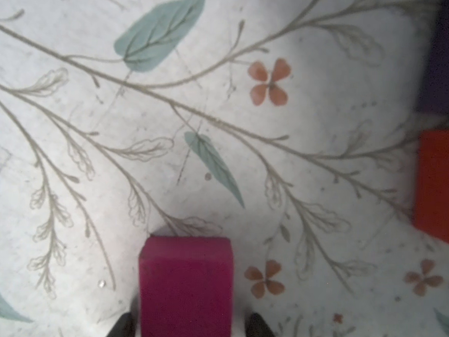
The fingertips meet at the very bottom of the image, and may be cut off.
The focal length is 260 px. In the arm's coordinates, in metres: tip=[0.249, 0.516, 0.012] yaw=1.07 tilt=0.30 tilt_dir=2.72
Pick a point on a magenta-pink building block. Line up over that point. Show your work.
Magenta-pink building block: pixel (185, 294)
Where the gripper would land: (194, 328)
Error right in the picture ≈ -0.002 m
Error up in the picture ≈ 0.023 m
Picture right, in the arm's axes = (cos(yaw), sin(yaw)) = (cos(1.07), sin(1.07)) = (0.480, 0.877)
Picture up, in the arm's axes = (-sin(yaw), cos(yaw)) = (-0.877, 0.480)
Move = error right × picture right + error up × picture up = -0.002 × (0.480, 0.877) + 0.023 × (-0.877, 0.480) = (-0.021, 0.009) m
Goal = tip + move = (0.249, 0.516) + (-0.021, 0.009) = (0.228, 0.525) m
Length of the move = √((-0.021)² + 0.009²) = 0.023 m
Already lined up (within 0.02 m)? 0.023 ≥ 0.02, so no
